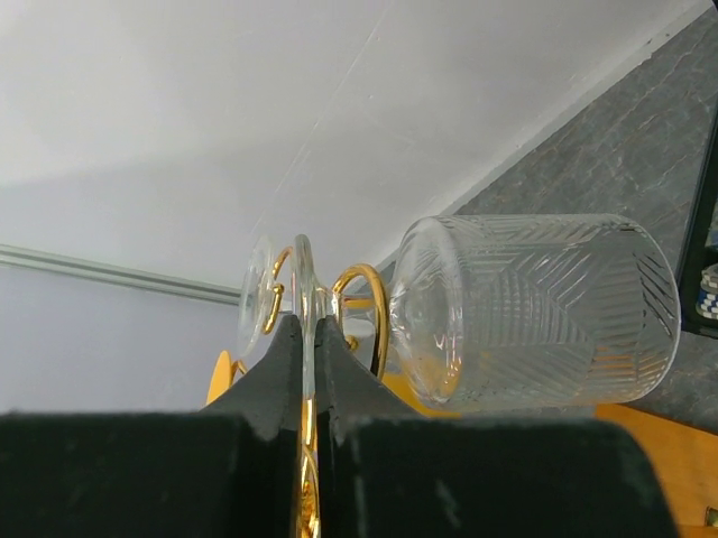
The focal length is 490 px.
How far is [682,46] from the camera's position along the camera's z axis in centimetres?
45.3

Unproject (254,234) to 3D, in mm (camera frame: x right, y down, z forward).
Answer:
(-184, -59, 833)

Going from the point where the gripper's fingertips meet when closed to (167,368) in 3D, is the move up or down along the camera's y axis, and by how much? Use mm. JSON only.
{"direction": "down", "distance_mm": 178}

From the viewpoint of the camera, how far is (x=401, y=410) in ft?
0.260

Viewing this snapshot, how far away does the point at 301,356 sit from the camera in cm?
10.7

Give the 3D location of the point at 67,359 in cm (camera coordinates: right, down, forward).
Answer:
(-53.4, 16.6, 84.0)

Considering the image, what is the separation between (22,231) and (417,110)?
2.321 feet

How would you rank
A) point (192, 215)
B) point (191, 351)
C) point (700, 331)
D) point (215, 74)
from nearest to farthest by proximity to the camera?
point (700, 331) → point (215, 74) → point (192, 215) → point (191, 351)

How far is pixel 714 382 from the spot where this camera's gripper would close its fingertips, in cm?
36.3

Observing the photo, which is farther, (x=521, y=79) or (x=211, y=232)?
(x=211, y=232)

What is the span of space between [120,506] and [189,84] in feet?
1.923

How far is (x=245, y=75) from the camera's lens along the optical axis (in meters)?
0.531

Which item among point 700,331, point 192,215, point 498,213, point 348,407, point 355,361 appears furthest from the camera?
point 192,215

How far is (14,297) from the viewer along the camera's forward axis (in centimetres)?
83.2

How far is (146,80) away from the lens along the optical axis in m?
0.530

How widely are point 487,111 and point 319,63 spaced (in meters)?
0.207

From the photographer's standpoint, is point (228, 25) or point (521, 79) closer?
point (228, 25)

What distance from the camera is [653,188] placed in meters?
0.449

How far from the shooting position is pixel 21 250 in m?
0.852

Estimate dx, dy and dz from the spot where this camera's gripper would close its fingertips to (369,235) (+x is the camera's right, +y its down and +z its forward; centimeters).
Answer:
(3.1, -7.4, 68.8)

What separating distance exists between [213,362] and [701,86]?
86.6cm

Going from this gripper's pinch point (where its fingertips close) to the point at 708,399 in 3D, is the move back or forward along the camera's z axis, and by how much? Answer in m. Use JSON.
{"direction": "forward", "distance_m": 0.229}

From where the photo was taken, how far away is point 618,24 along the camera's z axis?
1.596 feet

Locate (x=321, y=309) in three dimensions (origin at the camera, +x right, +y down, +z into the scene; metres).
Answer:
(-0.012, 0.013, 0.148)

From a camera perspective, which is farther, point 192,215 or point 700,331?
point 192,215

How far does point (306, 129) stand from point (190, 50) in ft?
0.545

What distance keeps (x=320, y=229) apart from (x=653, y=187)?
490 mm
